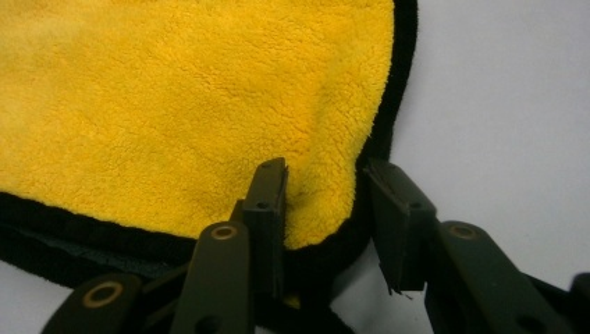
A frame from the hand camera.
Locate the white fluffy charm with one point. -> can't see any white fluffy charm
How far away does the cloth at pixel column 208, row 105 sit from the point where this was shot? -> 0.114 m
